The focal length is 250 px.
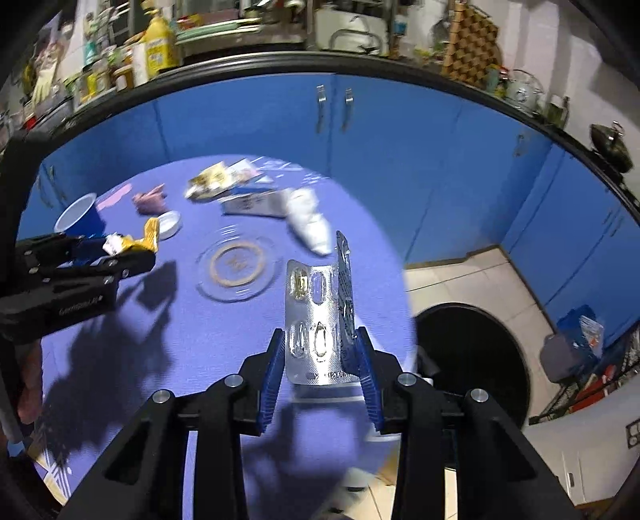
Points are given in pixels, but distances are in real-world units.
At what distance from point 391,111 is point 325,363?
57.6cm

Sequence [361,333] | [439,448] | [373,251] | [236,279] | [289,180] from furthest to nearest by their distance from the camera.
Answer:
[289,180], [373,251], [236,279], [361,333], [439,448]

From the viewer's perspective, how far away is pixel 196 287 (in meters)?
0.208

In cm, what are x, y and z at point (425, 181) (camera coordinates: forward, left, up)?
(66.7, -32.4, 27.4)

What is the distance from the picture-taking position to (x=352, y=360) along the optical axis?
0.121 meters

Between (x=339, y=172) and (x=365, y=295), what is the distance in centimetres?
45.3

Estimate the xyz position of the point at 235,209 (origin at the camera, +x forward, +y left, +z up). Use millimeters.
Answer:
(272, 100, 74)

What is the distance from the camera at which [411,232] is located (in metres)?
0.840

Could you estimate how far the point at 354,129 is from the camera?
1.618 feet

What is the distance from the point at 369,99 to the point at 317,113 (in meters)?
0.126

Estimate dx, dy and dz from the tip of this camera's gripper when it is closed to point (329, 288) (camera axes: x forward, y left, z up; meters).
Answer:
(0.013, -0.004, 0.027)

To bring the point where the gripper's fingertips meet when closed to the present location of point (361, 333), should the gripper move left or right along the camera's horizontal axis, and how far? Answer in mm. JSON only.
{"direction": "right", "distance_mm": 19}

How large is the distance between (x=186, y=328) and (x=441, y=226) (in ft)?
3.000

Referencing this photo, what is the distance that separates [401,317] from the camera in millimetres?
200

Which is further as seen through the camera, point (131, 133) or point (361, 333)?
point (131, 133)

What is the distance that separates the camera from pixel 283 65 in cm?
34.2

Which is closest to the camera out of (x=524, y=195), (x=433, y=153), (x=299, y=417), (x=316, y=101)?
(x=299, y=417)

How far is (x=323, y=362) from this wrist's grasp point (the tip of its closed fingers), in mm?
13

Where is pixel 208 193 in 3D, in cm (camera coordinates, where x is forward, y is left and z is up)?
(28.9, 14.8, 10.4)

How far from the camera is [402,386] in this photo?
0.072 m

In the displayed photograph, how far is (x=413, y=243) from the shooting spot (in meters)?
0.892

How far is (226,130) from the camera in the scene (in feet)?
1.364

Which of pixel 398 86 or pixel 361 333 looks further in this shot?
pixel 398 86

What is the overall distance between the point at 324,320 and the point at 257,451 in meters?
0.102

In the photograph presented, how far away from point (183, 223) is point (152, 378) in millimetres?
190

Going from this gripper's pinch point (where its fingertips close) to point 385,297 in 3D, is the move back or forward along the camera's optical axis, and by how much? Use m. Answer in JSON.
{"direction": "forward", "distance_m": 0.083}
